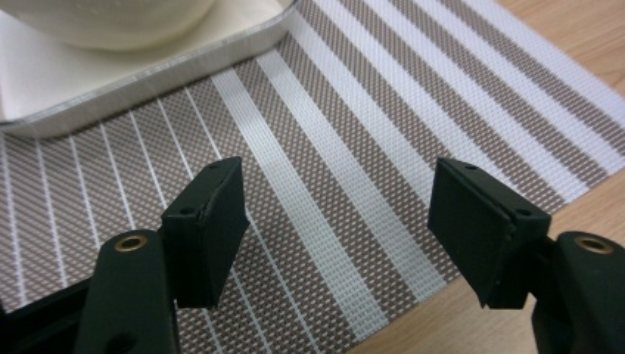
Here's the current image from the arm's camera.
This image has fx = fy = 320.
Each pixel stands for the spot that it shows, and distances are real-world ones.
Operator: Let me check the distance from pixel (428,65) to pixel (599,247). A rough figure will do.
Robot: 0.11 m.
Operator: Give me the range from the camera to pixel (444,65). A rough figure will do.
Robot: 0.15 m.
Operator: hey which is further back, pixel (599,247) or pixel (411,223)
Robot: Pixel (411,223).
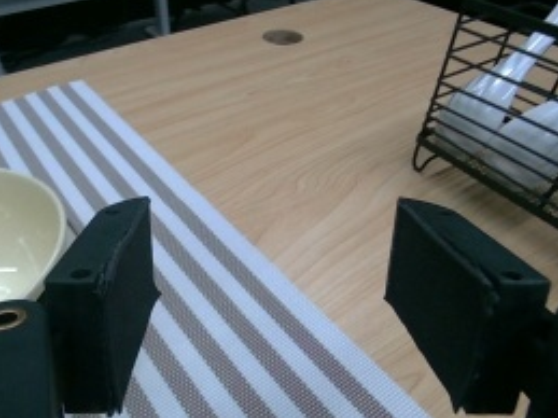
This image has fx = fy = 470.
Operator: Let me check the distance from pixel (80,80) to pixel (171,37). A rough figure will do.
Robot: 0.14 m.
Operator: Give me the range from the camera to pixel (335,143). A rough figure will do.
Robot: 0.40 m.
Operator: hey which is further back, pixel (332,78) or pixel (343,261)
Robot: Pixel (332,78).
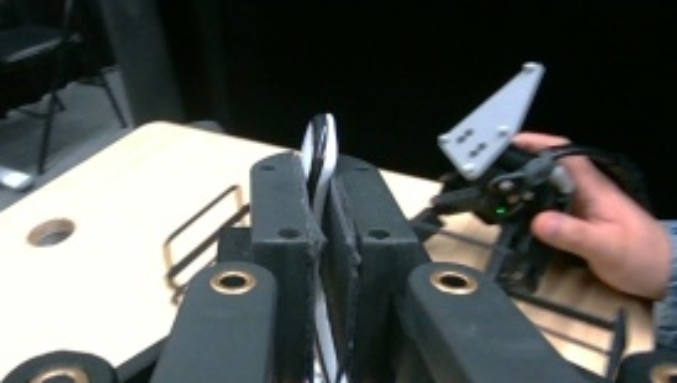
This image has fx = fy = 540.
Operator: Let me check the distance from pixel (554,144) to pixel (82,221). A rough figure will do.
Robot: 0.44 m.
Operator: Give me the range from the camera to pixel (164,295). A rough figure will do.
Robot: 0.44 m.
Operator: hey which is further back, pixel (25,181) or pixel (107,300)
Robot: Pixel (25,181).
